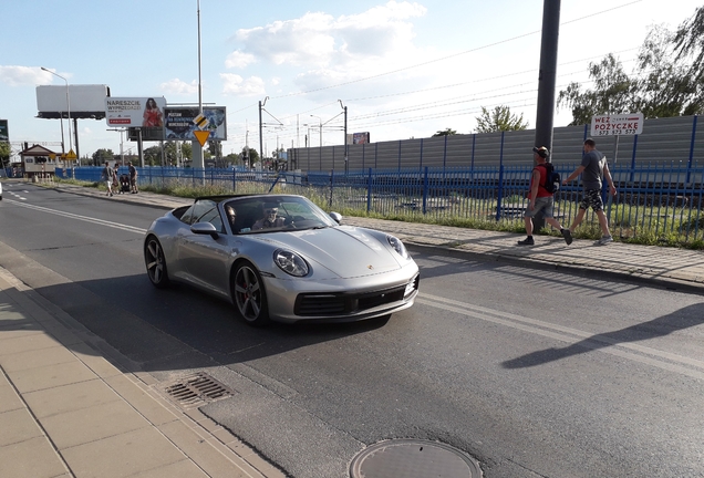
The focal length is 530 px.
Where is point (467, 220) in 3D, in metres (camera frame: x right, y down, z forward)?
(2.87, -0.45, 13.24)

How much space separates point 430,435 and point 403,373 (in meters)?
0.92

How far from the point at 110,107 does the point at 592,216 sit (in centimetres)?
5506

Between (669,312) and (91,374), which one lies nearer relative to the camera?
(91,374)

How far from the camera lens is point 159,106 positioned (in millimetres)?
56969

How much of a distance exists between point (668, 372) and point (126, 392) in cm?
394

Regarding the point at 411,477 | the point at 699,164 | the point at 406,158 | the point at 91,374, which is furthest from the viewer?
the point at 406,158

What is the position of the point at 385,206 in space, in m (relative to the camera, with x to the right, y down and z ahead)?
(1.03, -1.00, 16.33)

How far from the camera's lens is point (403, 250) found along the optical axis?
5.64 metres

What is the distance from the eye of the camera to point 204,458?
2836 mm

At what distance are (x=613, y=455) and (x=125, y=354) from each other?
12.6 feet

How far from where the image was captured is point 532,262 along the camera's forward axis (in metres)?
8.37

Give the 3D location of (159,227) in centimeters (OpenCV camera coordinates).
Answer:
(-254, -15, 706)

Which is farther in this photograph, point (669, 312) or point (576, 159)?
point (576, 159)

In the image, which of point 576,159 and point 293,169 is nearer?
point 576,159

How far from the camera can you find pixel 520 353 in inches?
176

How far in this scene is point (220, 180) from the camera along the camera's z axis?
88.5ft

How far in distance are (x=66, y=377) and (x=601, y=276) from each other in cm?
667

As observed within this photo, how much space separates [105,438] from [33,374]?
1.32 metres

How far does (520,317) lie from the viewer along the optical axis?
554cm

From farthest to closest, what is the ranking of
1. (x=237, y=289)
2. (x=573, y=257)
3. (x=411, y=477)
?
(x=573, y=257) > (x=237, y=289) > (x=411, y=477)

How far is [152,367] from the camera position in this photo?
4.37m

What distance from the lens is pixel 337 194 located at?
1845cm
